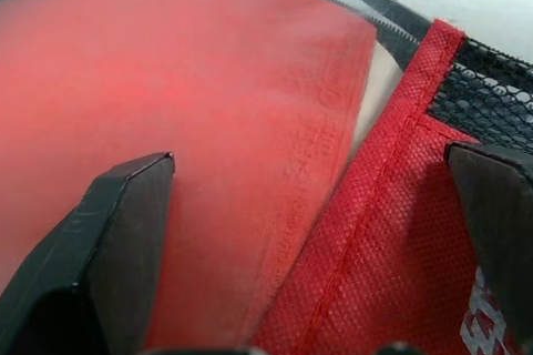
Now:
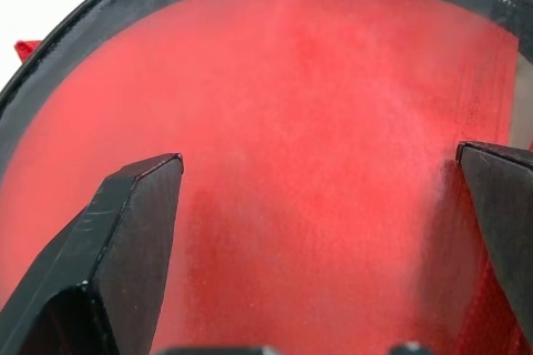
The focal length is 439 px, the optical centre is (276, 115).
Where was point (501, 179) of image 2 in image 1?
on the gripper
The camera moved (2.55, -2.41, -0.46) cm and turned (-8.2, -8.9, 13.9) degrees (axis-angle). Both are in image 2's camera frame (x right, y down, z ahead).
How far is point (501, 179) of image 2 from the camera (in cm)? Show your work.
In image 1: it moves with the camera, so can't triangulate
Estimated depth ≈ 8.5 cm
